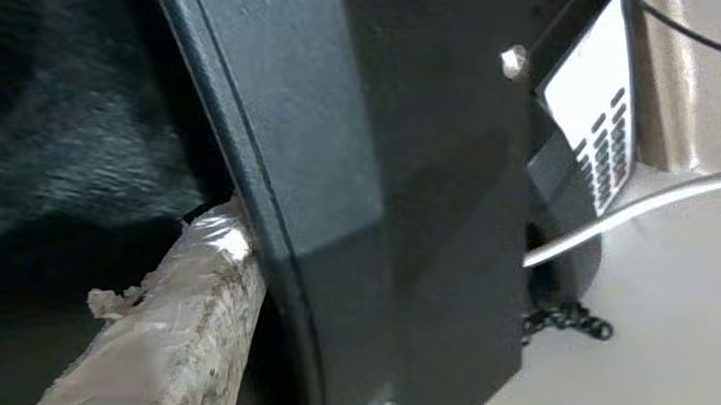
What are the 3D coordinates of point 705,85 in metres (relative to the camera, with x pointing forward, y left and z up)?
(0.426, -0.237, 0.082)

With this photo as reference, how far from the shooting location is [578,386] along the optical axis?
1.534ft

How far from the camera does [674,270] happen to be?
18.85 inches

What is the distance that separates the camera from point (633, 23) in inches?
16.75

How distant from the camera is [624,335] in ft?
1.543

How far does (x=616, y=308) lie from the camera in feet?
1.593

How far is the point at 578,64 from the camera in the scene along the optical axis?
1.251 ft

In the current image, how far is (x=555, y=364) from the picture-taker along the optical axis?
1.591 feet

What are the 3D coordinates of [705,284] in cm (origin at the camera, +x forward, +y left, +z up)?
(46.2, -26.4, -6.2)

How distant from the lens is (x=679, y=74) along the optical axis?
434mm

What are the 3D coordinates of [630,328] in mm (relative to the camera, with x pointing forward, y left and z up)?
(471, -208, -98)

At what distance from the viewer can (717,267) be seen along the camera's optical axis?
46.3 cm
